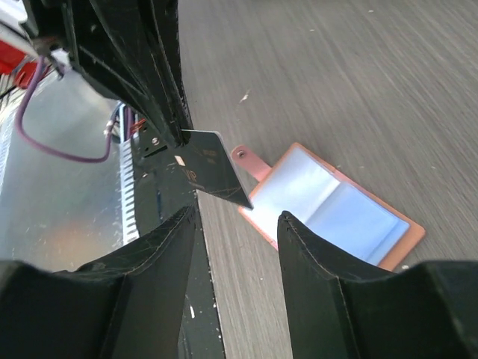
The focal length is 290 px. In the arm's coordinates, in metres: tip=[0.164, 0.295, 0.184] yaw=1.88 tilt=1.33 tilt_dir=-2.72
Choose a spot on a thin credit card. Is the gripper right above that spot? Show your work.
Thin credit card: at (205, 162)
Going straight down, the gripper lands at: (309, 262)
Error right in the image ≈ -0.027 m
Error up in the image ≈ 0.042 m
Image right, in the arm's axes = (cos(yaw), sin(yaw)) = (cos(1.88), sin(1.88)) = (-0.304, 0.953)
Image up, in the arm's axes = (-sin(yaw), cos(yaw)) = (-0.953, -0.304)
Move = error right * image right + error up * image up = -0.027 * (-0.304, 0.953) + 0.042 * (-0.953, -0.304) = (-0.032, -0.038) m
Goal = tip + move = (0.164, 0.295) + (-0.032, -0.038) = (0.132, 0.257) m
Distance to move = sqrt((-0.032)^2 + (-0.038)^2) = 0.050 m
Lined up (within 0.02 m)? 0.050 >= 0.02, so no
